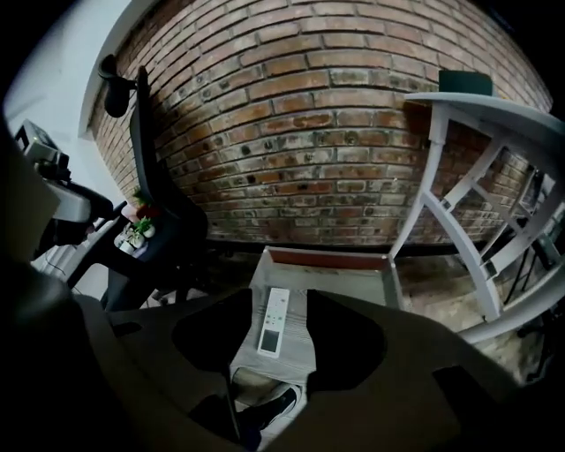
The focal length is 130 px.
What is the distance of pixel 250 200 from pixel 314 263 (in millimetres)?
403

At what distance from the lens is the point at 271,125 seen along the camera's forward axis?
370 mm

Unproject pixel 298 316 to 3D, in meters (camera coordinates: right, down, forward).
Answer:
(0.042, 0.209, 0.271)

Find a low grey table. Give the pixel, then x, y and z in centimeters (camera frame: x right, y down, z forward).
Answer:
(349, 274), at (18.0, 12.8, 31.7)

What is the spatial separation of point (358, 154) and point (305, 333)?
51.9 cm

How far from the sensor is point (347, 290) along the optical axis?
28.8 cm

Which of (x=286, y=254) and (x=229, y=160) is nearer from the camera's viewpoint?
(x=286, y=254)

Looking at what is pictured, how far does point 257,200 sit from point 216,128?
33.6 cm

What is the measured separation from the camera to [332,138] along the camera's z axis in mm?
358

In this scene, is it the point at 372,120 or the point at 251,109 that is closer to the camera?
the point at 372,120

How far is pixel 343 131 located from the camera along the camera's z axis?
336 mm

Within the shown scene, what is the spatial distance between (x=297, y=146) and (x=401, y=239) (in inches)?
19.04

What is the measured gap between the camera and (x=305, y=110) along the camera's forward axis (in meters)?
0.320

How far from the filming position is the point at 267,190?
1.781ft

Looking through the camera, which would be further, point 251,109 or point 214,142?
point 214,142

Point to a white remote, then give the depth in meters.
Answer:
(272,327), 0.246 meters

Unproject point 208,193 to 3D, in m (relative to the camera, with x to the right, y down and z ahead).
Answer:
(-0.362, -0.160, 0.621)

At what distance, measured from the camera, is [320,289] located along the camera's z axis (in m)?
0.308

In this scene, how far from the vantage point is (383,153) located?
34.1cm
